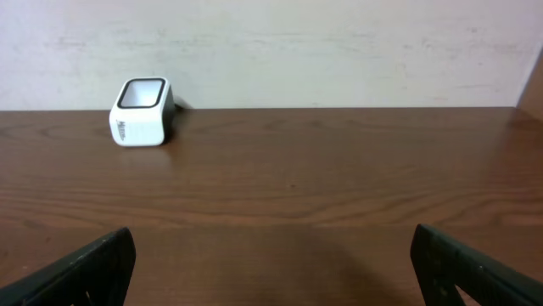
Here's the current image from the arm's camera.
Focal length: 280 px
- What's the distance to the point at column 372, row 100 from the camera position? Tell me briefly.
- Somewhere near 57.2 cm.
- How far away does the point at column 30, row 149 sit from the point where this was shot? Tell me briefly.
- The point at column 30, row 149 sits about 48.9 cm away.
- What's the z-distance of the point at column 384, row 98 from the camera? Tell me briefly.
- 56.9 cm, roughly.
- Is the point at column 512, row 94 in excess of 30 cm from the lens?
- yes
- how far away is the point at column 448, row 29 from the camera in this shot
Tell me briefly.
- Roughly 49.8 cm from the viewpoint.
- Using depth, how far is the point at column 448, row 29 from the point at column 512, row 94? Tell me briefly.
- It's about 21.2 cm.
